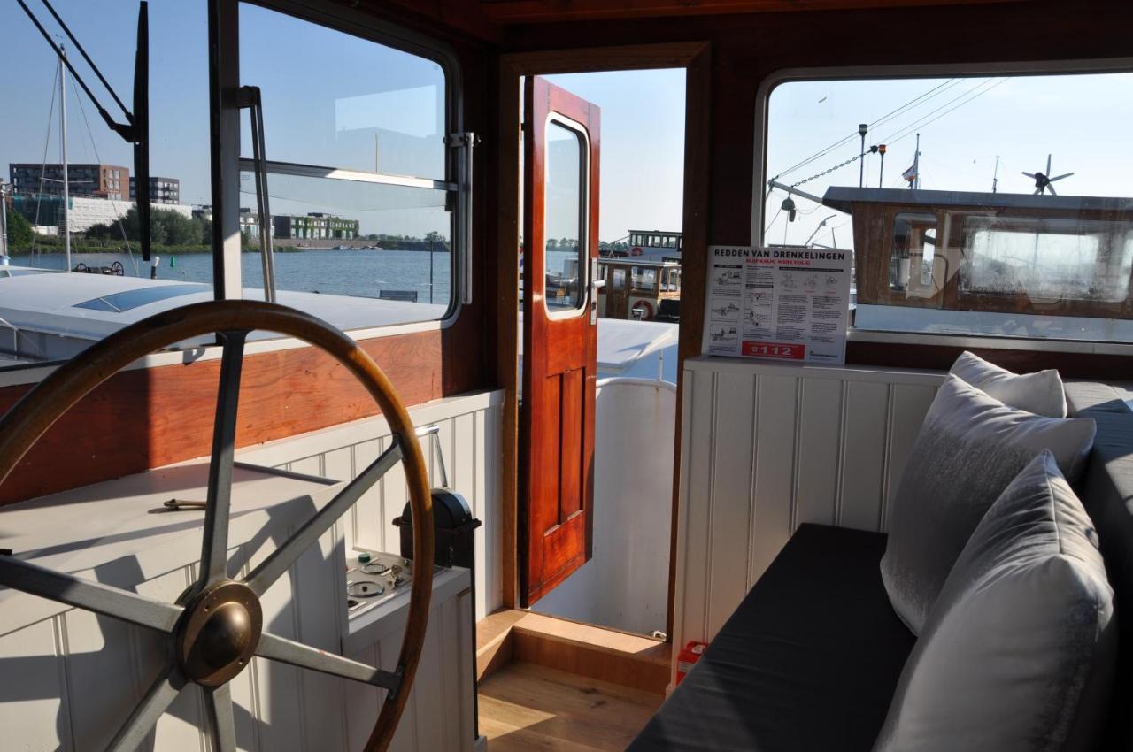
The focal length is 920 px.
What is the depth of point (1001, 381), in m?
1.873
